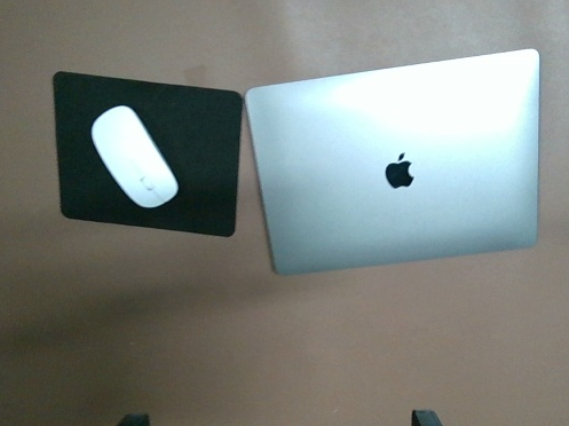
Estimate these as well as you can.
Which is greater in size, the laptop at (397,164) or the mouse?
the laptop
